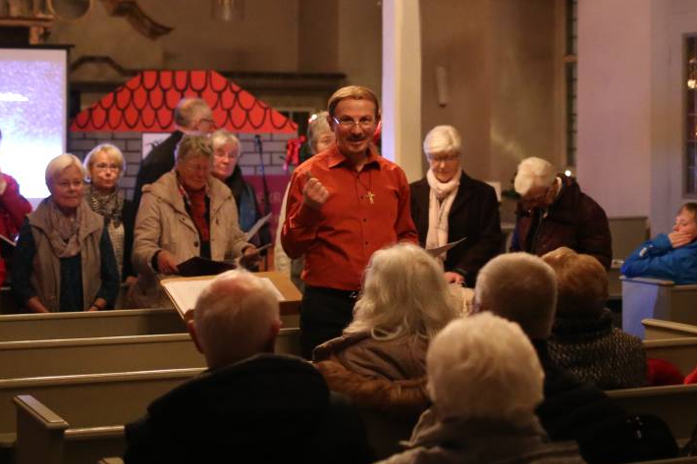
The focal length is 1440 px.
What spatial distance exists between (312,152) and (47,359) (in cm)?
374

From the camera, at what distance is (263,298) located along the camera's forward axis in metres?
3.00

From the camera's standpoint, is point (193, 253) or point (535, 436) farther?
point (193, 253)

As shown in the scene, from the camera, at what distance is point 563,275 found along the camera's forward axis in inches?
147

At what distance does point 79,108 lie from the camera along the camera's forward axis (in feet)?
42.7

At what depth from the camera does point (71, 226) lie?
5.95 meters

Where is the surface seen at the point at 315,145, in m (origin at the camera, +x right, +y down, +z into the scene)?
(-0.17, -0.46, 7.58)

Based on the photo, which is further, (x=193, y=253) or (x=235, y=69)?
(x=235, y=69)

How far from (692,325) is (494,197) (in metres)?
1.26

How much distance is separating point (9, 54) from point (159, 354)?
7.84 m

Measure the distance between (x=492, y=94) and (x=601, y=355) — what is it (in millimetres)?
10010

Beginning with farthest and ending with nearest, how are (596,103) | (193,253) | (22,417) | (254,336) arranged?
1. (596,103)
2. (193,253)
3. (22,417)
4. (254,336)

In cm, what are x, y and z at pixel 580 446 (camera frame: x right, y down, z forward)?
(49, 45, 305)

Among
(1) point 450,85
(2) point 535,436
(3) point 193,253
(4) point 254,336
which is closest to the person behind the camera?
(2) point 535,436

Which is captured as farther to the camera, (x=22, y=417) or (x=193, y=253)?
(x=193, y=253)

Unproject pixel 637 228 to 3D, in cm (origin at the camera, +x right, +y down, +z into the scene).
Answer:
(225, -3, 1123)

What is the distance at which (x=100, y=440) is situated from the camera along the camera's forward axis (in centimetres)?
351

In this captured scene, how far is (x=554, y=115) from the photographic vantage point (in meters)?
14.0

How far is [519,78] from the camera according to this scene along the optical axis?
13.9 meters

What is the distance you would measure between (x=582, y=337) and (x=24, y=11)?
10.2 meters

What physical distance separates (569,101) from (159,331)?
894 centimetres

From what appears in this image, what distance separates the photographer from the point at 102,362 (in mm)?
4967

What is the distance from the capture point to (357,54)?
546 inches
